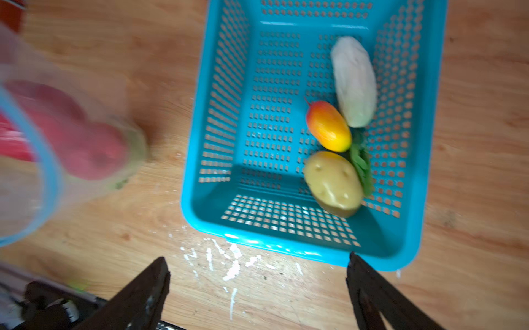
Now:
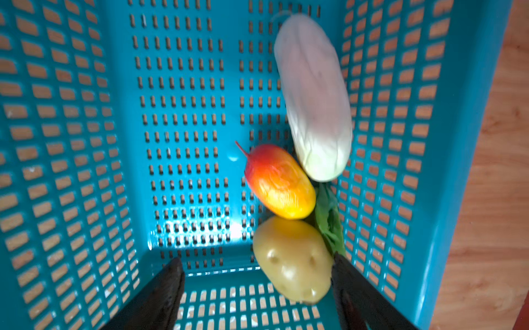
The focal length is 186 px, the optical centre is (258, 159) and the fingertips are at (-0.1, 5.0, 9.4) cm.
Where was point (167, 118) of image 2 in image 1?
[265, 88]
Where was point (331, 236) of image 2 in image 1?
[361, 164]
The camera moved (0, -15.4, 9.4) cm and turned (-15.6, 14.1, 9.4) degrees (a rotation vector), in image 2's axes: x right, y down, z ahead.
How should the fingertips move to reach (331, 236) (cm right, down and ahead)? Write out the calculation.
Match in image 1: (361, 164)
Lens distortion: small
With the camera's turn undone = (361, 164) rotated by (15.6, -14.1, -9.4) degrees = (306, 102)
Parallax in y = 102 - 236 = -134 px
Pixels from centre = 102 - 159 = -57 px
Depth = (focal length * move down - pixels from centre * move ahead) / parallax = (186 * (-15.4) - (-57) * 9.4) / (-134) = (-2864.4 - (-535.8)) / (-134) = -2328.6 / (-134) = 17.4 cm
Right of the camera ~ 6.8 cm
Down from the camera ~ 6.8 cm
From the fingertips = (right, down, depth) - fingertips = (6.8, 6.8, 17.4) - (-0.1, 5.0, 9.4) = (6.9, 1.8, 8.0) cm
Between the fingers? no
